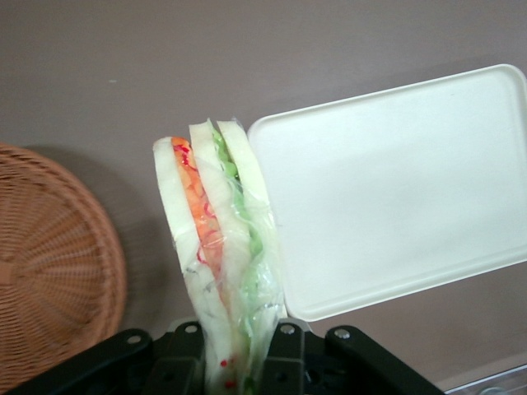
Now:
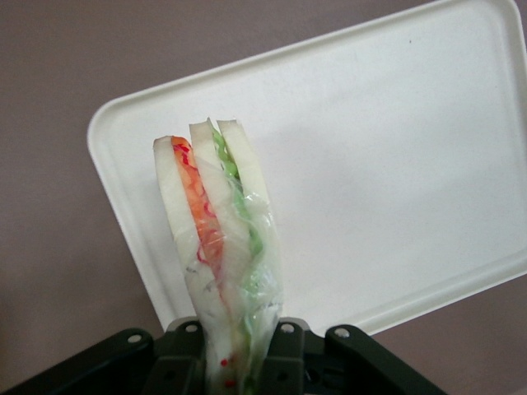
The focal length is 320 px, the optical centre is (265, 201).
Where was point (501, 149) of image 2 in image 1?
[513, 170]
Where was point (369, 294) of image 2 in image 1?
[415, 263]
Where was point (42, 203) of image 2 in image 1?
hidden
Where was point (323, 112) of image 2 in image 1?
[393, 135]
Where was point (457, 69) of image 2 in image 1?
[483, 114]
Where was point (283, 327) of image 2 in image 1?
on the gripper
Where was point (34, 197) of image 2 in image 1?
hidden
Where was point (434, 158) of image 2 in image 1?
[465, 172]
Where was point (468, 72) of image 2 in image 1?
[491, 117]
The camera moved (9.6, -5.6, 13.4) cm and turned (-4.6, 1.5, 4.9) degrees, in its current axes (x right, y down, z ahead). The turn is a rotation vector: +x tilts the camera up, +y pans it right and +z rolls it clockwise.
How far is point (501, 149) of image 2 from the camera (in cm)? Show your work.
In image 1: (513, 170)
Lens distortion: small
Corrected for the turn = (513, 170) rotated by (4.6, -1.5, -4.9) degrees = (499, 124)
Shift in y = 124 − 149 = -25 px
Pixels from centre = 124 − 201 = -77 px
Depth = (focal length × move down − pixels from centre × move ahead) / shift = (320 × (-5.6) − (-77) × 13.4) / (-25) = (-1792 − (-1031.8)) / (-25) = -760.2 / (-25) = 30.4 cm
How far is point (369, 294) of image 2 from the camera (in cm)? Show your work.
In image 1: (415, 263)
Lens distortion: small
Corrected for the turn = (415, 263) rotated by (4.6, -1.5, -4.9) degrees = (407, 224)
Shift in y = 224 − 294 = -70 px
Pixels from centre = 224 − 201 = 23 px
Depth = (focal length × move down − pixels from centre × move ahead) / shift = (320 × (-5.6) − 23 × 13.4) / (-70) = (-1792 − 308.2) / (-70) = -2100.2 / (-70) = 30.0 cm
